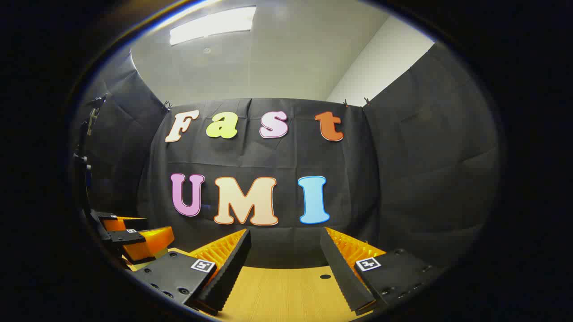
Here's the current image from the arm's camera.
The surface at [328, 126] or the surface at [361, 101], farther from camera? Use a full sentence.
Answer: Looking at the surface at [328, 126] and the surface at [361, 101], the one further back is the surface at [361, 101].
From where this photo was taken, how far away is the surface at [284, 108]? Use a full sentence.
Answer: Relative to the camera, the surface at [284, 108] sits at a depth of 1.087 meters.
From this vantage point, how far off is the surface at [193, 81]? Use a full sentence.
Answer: The picture puts the surface at [193, 81] at a depth of 1.830 meters.
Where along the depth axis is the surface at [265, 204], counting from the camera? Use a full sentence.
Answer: Measured from the camera, the surface at [265, 204] is 0.788 meters away.
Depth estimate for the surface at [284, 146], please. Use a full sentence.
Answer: From the lens, the surface at [284, 146] is about 0.944 meters away.
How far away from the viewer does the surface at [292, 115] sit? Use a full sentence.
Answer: The z-distance from the camera to the surface at [292, 115] is 1.062 meters.
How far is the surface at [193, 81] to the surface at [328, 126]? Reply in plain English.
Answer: Straight-line distance, the surface at [193, 81] to the surface at [328, 126]: 2.707 meters.
